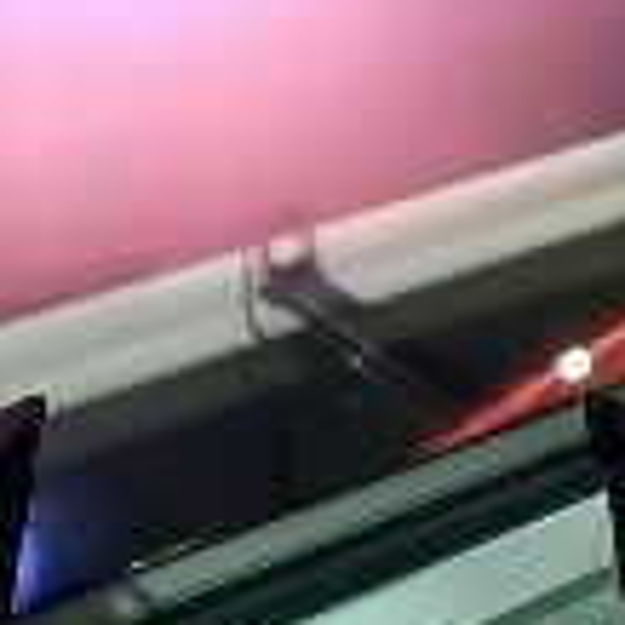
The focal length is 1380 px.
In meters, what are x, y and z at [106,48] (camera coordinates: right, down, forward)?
(-0.047, -0.060, 0.309)

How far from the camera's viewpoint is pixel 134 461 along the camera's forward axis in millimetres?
346

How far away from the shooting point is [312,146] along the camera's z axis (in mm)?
334

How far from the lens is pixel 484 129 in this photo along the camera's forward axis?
0.349 meters

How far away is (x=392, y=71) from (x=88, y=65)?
75mm

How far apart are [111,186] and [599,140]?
13.0 centimetres

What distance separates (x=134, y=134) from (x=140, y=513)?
0.322ft

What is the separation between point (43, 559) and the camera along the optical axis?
0.347m

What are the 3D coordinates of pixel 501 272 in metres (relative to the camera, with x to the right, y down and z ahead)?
(0.050, -0.011, 0.365)

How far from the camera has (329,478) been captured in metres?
0.370

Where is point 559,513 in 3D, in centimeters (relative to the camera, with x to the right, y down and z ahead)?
(7.1, 5.8, 40.2)

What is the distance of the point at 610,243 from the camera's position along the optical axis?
0.374m

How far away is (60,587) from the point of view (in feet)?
1.158

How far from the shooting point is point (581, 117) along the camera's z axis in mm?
358

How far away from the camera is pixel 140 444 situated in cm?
34.5

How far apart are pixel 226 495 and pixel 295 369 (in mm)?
38

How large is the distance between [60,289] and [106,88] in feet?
0.159

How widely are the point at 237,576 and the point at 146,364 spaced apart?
8.1cm
